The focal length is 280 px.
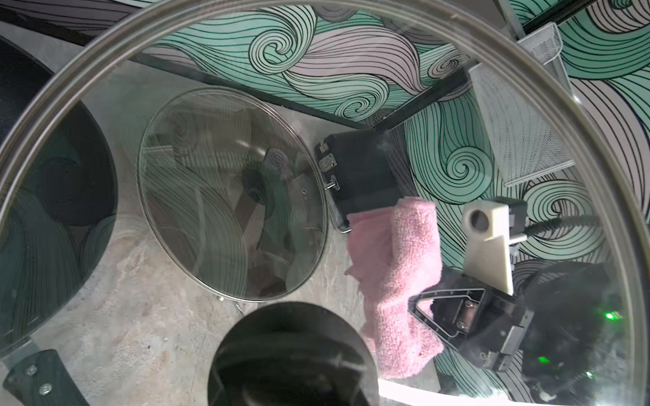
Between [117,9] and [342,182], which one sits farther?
[342,182]

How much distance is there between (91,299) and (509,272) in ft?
1.49

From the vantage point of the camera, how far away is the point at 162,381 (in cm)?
32.4

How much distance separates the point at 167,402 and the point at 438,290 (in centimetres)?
34.8

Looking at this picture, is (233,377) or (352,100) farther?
(352,100)

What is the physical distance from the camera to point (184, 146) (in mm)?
397

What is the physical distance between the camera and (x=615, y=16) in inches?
25.39

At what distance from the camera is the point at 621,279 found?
0.14 metres

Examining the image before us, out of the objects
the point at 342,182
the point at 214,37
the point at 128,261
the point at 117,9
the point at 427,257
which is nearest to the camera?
the point at 427,257

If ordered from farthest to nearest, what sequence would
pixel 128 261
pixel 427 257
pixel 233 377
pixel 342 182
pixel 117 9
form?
1. pixel 342 182
2. pixel 117 9
3. pixel 128 261
4. pixel 427 257
5. pixel 233 377

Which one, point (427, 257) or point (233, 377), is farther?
point (427, 257)

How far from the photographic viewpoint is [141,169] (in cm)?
31.9

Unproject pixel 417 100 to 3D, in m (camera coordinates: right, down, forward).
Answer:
(0.264, -0.277, 0.891)

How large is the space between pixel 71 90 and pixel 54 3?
0.41m

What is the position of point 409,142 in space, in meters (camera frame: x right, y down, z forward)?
(0.251, -0.170, 0.923)

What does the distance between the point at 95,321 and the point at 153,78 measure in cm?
36.2

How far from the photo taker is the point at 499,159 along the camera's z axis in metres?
0.71

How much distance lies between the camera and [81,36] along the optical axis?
40.3 cm

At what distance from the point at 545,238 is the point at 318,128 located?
59.5cm

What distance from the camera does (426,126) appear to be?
2.912 ft

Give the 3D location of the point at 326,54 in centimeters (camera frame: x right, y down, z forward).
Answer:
(-0.1, -29.4, 62.9)

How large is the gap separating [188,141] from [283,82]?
32.4 centimetres

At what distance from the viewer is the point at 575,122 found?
138 mm
